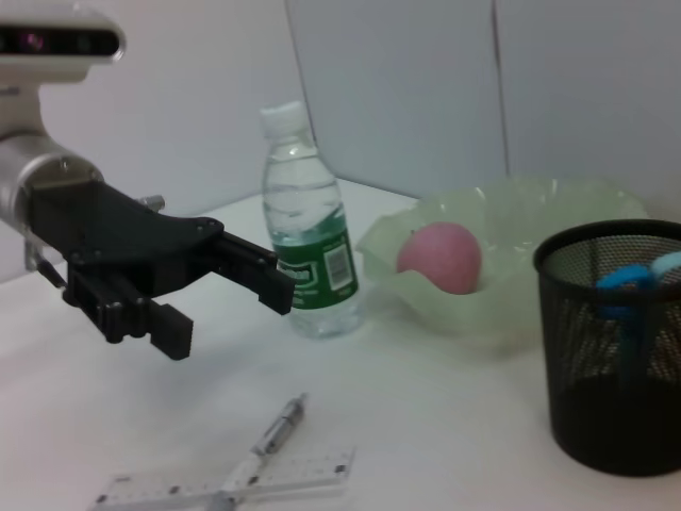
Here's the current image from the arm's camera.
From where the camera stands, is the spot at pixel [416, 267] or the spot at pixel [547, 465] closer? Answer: The spot at pixel [547, 465].
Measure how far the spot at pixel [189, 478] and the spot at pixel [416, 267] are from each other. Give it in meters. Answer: 0.222 metres.
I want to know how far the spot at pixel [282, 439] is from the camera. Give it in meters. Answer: 0.395 metres.
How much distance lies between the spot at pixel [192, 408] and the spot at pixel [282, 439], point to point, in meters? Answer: 0.091 metres.
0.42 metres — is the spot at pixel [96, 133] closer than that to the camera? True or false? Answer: False.
